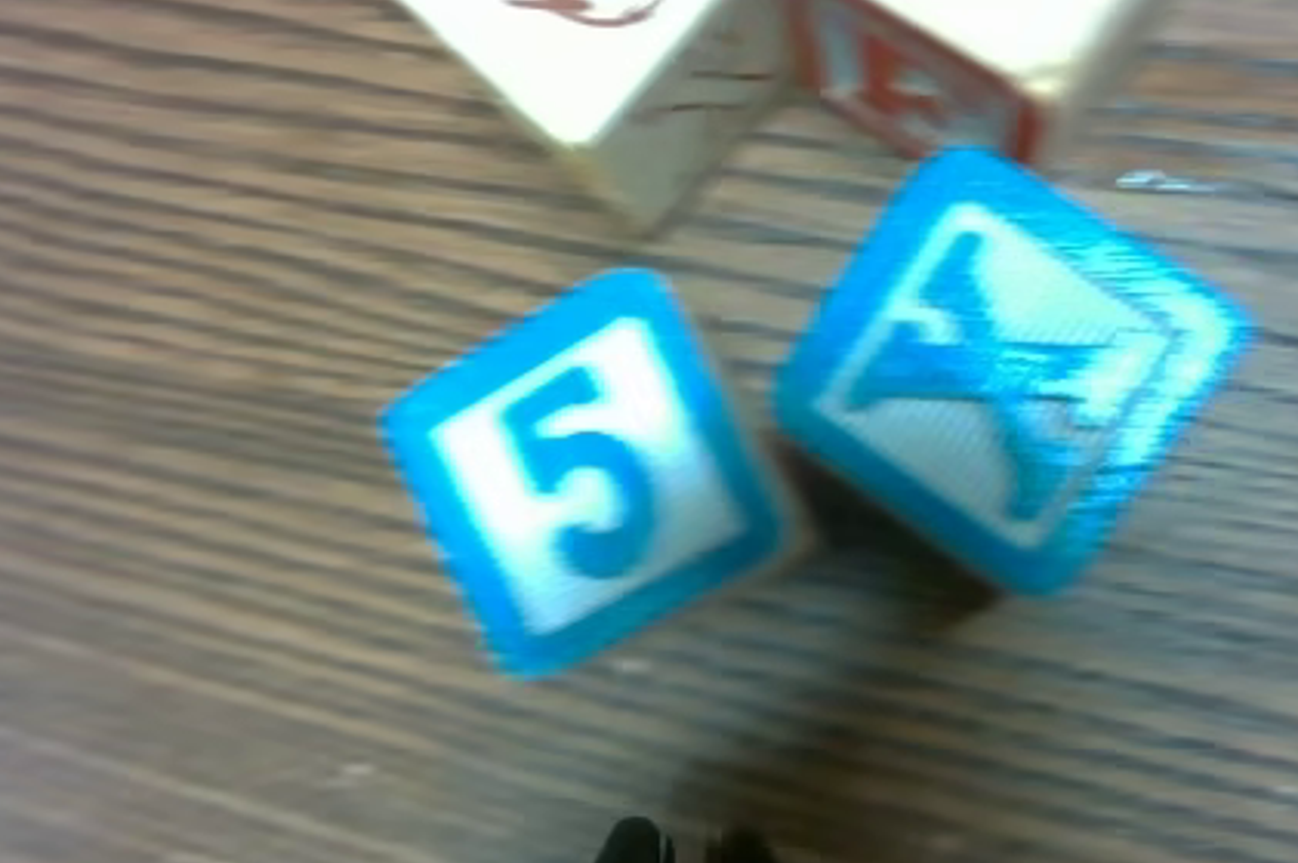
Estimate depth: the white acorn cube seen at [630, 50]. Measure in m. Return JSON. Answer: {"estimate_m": 0.094}
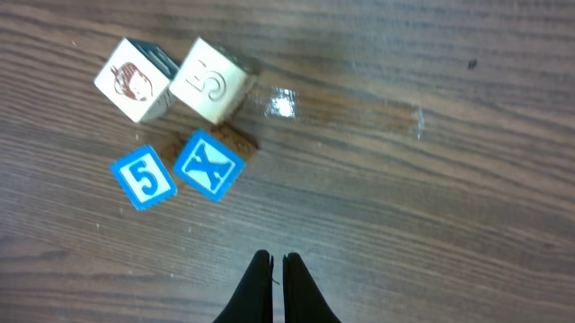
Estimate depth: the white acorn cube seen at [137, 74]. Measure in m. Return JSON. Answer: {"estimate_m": 0.145}
